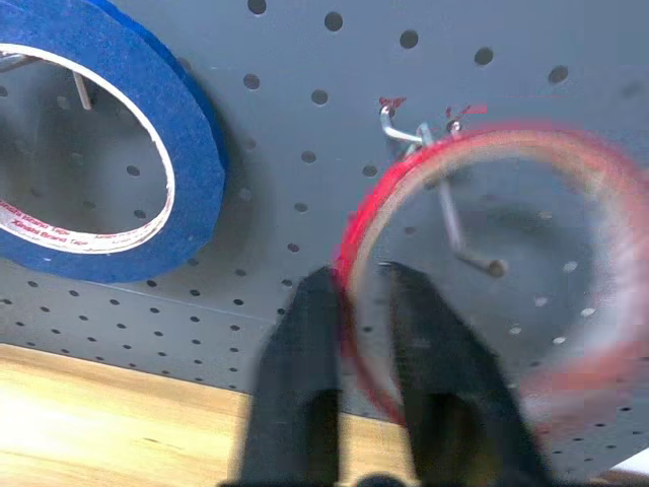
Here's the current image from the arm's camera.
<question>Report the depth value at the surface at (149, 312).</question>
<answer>23.2 centimeters</answer>
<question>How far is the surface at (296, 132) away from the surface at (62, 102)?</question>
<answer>9.0 centimeters</answer>
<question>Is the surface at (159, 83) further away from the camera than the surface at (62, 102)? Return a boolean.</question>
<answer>false</answer>
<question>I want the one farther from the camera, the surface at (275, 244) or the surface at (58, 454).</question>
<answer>the surface at (58, 454)</answer>
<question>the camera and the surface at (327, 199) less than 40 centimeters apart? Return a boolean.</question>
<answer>true</answer>
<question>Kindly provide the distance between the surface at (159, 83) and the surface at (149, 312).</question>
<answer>14.8 centimeters</answer>
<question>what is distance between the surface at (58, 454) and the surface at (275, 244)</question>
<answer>19.5 centimeters</answer>
